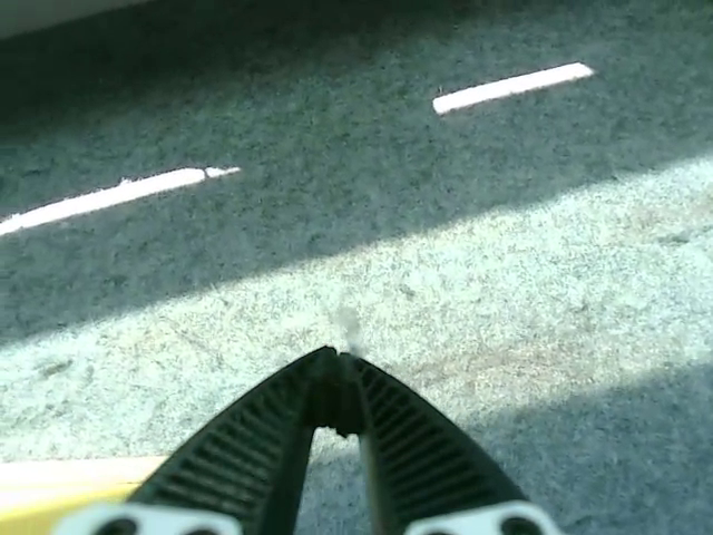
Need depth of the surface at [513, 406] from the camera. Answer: 20.1 centimetres
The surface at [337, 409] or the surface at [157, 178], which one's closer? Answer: The surface at [337, 409]
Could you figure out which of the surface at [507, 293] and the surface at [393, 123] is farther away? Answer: The surface at [393, 123]
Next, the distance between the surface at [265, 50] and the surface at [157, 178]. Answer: 10.7 centimetres
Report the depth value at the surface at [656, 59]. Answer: 27.6 centimetres
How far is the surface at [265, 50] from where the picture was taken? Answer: 31.1 centimetres
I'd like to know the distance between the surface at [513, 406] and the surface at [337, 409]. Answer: 10.9 centimetres
